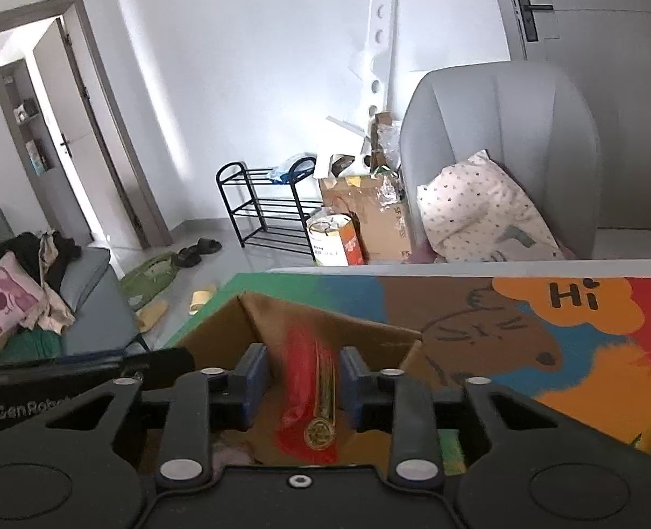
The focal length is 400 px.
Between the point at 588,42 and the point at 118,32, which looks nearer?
the point at 588,42

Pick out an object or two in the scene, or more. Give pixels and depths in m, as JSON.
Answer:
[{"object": "blurred red snack packet", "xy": [308, 403], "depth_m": 0.124}, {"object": "cardboard box", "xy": [364, 333], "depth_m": 0.240}]

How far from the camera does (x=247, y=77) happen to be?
2.046 metres

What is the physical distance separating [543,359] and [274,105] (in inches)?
81.29

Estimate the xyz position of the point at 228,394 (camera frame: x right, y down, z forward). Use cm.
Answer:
(-2.5, 3.4, 9.9)

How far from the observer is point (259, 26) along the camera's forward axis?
6.030 ft

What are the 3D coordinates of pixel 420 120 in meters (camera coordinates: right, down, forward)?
(0.228, -0.339, 0.890)

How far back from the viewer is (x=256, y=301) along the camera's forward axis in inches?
11.83

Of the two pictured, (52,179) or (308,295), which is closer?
(308,295)

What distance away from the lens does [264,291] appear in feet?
1.681

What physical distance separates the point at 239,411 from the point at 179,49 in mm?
2600

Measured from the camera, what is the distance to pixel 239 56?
78.35 inches

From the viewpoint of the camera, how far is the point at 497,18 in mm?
1357

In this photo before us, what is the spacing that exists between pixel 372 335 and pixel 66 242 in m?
1.738

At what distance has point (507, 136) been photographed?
0.850m

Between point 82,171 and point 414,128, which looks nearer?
point 414,128

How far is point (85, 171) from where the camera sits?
2814mm

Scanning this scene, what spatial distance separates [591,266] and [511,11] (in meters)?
1.492
